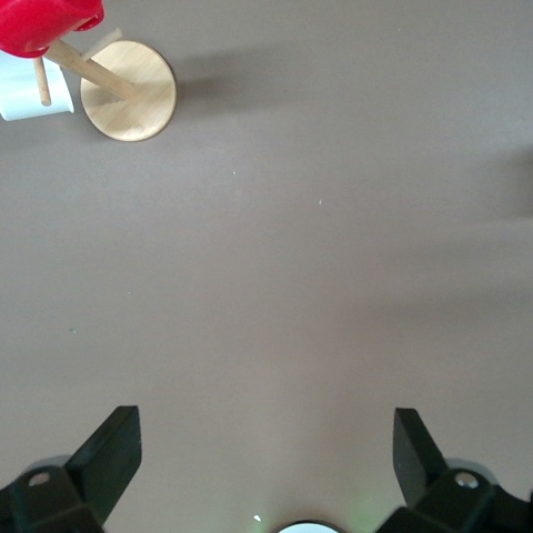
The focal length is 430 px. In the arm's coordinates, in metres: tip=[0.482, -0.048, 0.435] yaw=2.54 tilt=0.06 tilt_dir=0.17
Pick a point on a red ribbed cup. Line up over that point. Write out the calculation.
Red ribbed cup: pixel (29, 22)
Spot straight below the gripper: (300, 274)
Error right in the image ≈ -0.172 m
Error up in the image ≈ 0.215 m
Image right, in the arm's axes = (cos(yaw), sin(yaw)) = (cos(2.54), sin(2.54)) = (-0.824, 0.566)
Image up, in the arm's axes = (-sin(yaw), cos(yaw)) = (-0.566, -0.824)
Move = error right × image right + error up × image up = -0.172 × (-0.824, 0.566) + 0.215 × (-0.566, -0.824) = (0.020, -0.275) m
Target = tip + move = (0.482, -0.048) + (0.020, -0.275) = (0.502, -0.323) m
Length of the move = √(0.020² + (-0.275)²) = 0.276 m
Lined up before the move (within 0.02 m)? 0.276 ≥ 0.02, so no
